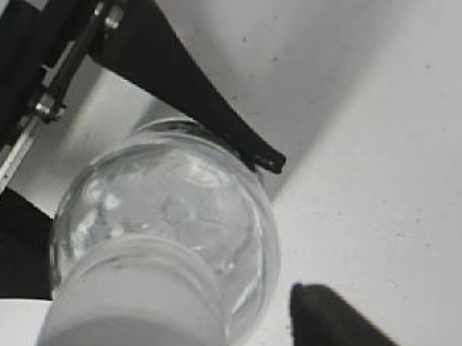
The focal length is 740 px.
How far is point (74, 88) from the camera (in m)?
0.293
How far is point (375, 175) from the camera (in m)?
0.278
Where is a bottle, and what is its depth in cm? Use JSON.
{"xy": [164, 250], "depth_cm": 13.2}
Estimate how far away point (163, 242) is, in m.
0.136
